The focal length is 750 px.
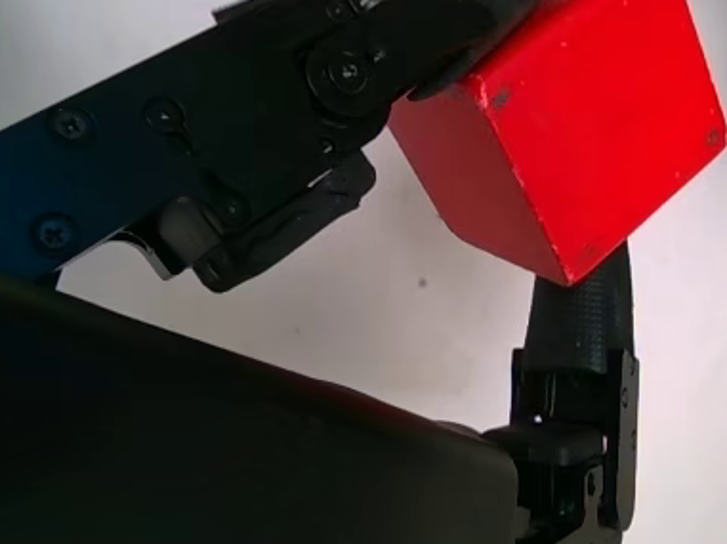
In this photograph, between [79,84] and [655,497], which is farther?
[655,497]

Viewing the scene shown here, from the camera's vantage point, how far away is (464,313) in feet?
0.936

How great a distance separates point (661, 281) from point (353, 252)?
0.162m

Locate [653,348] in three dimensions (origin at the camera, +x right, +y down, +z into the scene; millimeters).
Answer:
(140, 37, 350)

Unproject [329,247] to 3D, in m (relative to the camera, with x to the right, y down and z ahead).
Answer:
(-0.010, -0.008, 0.246)

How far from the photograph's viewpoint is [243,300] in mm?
239

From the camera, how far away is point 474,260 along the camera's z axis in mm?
276

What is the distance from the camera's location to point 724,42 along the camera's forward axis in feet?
0.956

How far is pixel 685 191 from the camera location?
0.317 metres

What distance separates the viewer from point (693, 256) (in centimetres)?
33.7

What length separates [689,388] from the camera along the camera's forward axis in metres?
0.380

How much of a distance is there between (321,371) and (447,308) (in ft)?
0.172

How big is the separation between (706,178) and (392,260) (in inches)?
6.28

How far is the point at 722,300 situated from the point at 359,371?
8.03 inches

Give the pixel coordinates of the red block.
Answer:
[573, 111]

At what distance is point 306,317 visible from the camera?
25.3 cm
